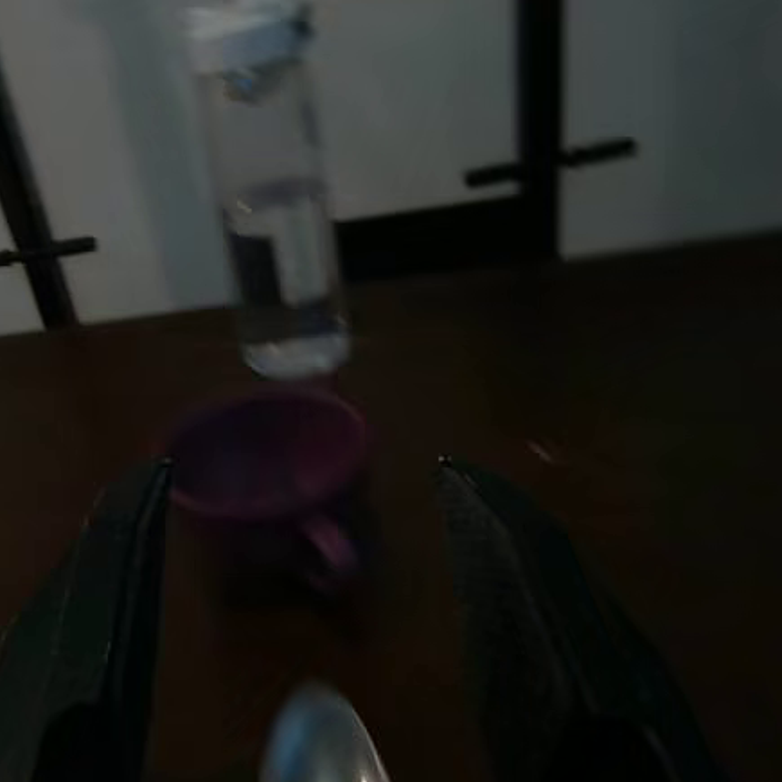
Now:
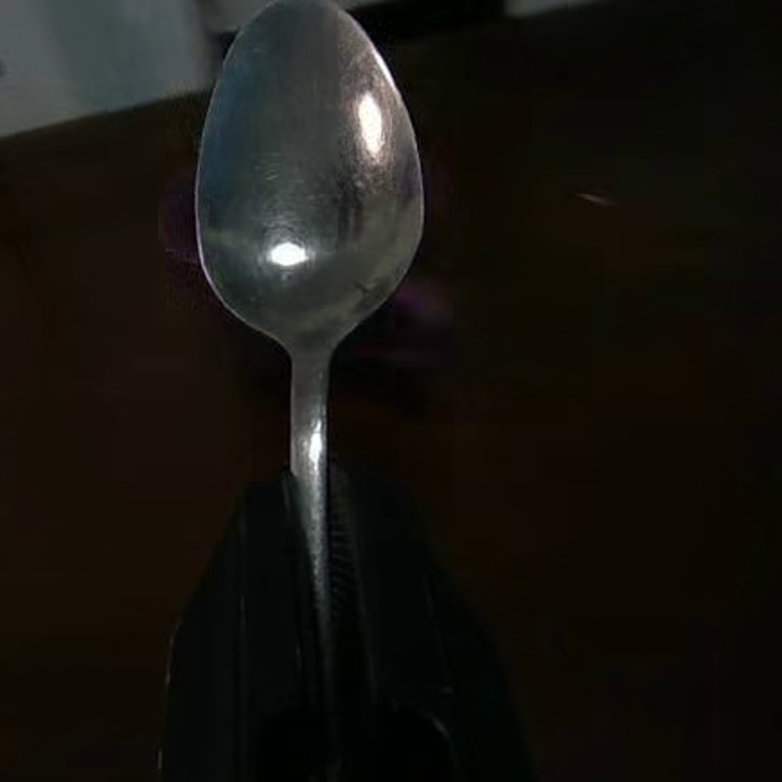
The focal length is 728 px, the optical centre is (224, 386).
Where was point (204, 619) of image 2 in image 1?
on the gripper
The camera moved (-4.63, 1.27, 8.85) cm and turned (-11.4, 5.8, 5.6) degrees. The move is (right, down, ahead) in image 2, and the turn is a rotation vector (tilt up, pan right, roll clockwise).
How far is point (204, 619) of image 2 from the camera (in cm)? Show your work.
In image 1: it moves with the camera, so can't triangulate
Depth ≈ 7.6 cm
